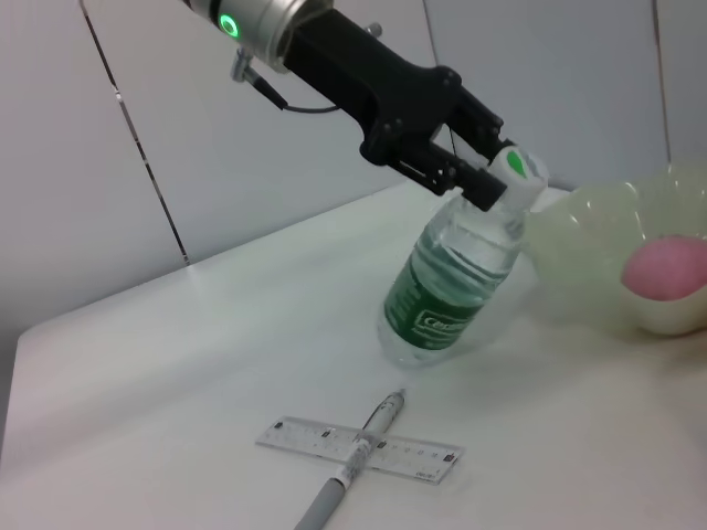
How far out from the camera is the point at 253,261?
0.800m

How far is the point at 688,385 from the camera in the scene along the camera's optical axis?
38.9 cm

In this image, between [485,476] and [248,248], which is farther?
[248,248]

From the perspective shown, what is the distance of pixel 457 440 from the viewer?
0.399 m

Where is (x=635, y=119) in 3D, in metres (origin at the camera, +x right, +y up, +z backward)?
(0.246, 0.132, -0.605)

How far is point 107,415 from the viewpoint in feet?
1.777

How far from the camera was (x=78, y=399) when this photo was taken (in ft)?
1.914

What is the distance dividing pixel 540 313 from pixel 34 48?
0.586 meters

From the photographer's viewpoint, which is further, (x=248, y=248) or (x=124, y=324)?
(x=248, y=248)

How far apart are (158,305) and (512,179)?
0.490 meters

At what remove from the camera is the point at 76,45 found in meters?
0.729

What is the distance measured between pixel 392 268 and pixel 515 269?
0.423ft

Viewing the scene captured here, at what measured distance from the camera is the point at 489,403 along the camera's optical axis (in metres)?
0.423

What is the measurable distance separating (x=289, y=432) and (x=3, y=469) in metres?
0.231

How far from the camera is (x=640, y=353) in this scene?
43.0 centimetres

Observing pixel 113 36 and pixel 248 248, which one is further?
pixel 248 248

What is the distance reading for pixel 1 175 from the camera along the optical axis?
73.5 cm

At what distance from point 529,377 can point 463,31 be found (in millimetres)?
511

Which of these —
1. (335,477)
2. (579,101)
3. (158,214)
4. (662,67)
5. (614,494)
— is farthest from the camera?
(158,214)

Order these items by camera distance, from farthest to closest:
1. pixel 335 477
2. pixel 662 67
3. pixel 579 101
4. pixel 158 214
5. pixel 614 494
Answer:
1. pixel 158 214
2. pixel 579 101
3. pixel 662 67
4. pixel 335 477
5. pixel 614 494

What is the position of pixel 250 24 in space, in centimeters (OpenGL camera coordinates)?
(-5.9, 13.0, -36.1)

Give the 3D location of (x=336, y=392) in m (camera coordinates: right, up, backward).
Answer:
(-0.018, -0.091, -0.483)

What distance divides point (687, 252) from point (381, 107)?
212 mm
